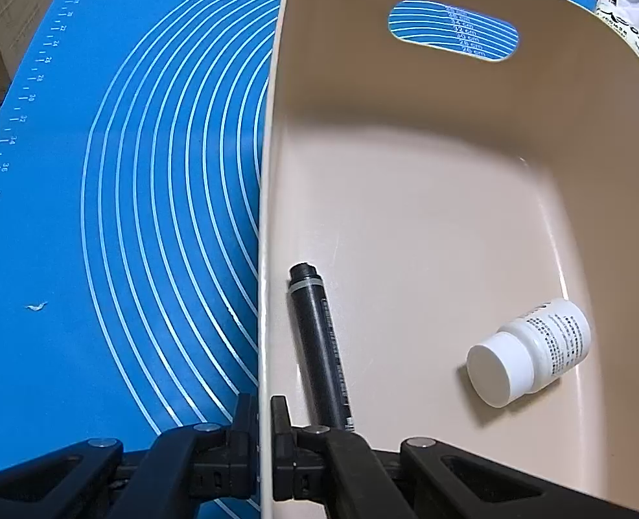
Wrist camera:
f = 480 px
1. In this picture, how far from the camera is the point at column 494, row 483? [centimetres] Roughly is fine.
7 centimetres
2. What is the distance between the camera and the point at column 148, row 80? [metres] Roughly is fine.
0.28 metres
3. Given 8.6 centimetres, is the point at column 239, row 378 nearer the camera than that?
no
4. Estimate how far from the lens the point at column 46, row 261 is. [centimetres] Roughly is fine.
22 centimetres
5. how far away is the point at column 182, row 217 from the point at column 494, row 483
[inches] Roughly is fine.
8 inches
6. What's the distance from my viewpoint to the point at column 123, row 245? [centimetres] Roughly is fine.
23 centimetres
